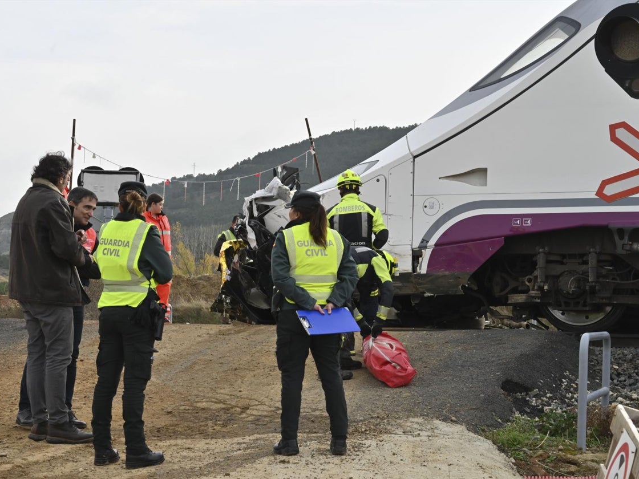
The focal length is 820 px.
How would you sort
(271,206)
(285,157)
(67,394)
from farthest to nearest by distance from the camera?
(285,157) → (271,206) → (67,394)

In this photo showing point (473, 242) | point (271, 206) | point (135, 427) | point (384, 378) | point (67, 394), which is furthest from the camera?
point (271, 206)

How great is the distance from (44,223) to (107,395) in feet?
4.43

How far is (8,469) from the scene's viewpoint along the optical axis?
508cm

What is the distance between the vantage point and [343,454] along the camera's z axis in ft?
17.5

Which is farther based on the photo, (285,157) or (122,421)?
(285,157)

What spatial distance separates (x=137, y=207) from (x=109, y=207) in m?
14.1

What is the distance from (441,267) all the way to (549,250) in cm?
128

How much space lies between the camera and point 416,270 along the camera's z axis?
10.0 metres

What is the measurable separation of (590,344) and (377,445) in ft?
16.6

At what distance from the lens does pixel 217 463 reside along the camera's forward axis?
16.9ft

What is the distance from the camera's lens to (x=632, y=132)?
917 centimetres

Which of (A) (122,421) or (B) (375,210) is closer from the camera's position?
(A) (122,421)

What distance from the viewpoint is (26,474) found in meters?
4.98

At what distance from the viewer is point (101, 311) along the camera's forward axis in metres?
5.36

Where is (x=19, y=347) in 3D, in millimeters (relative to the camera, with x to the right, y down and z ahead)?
(-3929, 1417, 10700)

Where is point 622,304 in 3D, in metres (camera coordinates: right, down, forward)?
(3.65, 0.78, 9.84)

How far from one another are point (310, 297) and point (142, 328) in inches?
43.8

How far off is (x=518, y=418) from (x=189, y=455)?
2791mm

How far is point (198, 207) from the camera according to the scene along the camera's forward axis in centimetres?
7330

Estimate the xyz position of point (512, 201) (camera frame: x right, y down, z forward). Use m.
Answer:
(2.27, -0.45, 9.62)

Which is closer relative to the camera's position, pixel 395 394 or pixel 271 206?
pixel 395 394

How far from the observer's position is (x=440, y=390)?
285 inches
